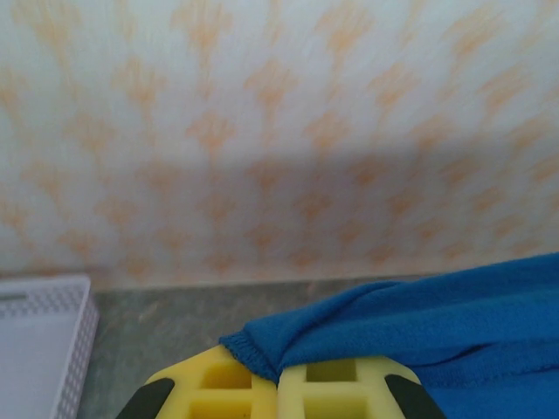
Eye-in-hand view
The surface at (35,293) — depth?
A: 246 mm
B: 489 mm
B
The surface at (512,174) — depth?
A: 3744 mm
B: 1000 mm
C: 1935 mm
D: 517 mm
D
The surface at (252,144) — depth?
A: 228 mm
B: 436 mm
B
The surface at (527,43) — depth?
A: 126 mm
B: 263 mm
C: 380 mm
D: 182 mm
C
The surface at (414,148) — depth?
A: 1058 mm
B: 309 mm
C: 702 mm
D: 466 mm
D
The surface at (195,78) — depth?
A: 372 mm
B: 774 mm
A
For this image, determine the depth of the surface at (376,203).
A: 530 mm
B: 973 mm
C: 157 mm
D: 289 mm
A
